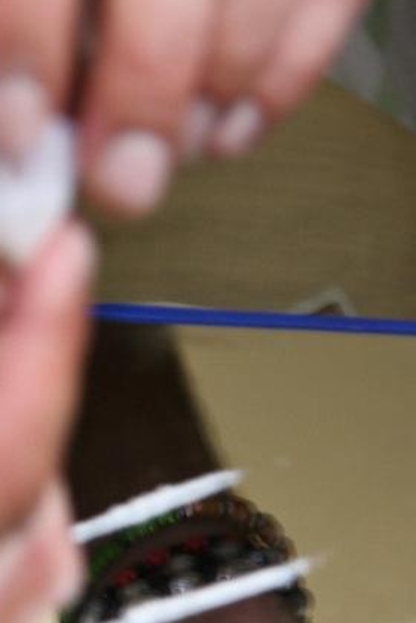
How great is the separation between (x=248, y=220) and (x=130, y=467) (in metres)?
0.12

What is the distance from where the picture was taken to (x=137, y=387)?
51 cm

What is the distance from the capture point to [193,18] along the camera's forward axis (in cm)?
27

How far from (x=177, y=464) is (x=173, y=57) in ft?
0.83

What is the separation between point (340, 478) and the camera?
0.50 metres

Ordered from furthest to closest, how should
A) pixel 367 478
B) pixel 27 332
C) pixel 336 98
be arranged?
pixel 336 98
pixel 367 478
pixel 27 332

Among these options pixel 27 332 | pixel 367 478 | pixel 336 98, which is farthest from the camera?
pixel 336 98

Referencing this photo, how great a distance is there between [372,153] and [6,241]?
0.32 meters

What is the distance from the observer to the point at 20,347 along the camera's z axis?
256 mm

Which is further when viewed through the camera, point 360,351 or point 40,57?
point 360,351

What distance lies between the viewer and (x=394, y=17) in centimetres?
66

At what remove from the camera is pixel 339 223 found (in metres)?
0.57

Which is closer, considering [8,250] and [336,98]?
[8,250]

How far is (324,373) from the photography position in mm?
517

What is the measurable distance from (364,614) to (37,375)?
24 cm

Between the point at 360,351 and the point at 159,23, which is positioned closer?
the point at 159,23

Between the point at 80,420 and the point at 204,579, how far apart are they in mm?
66

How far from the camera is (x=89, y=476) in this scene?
488 mm

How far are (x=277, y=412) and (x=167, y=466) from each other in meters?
0.04

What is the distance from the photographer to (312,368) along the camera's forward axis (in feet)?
1.70

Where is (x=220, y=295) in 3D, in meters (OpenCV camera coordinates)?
(0.00, -0.01, 0.56)

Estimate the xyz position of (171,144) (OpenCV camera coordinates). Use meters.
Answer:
(-0.01, -0.03, 0.28)

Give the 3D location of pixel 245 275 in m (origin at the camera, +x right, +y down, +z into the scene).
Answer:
(0.01, -0.01, 0.56)
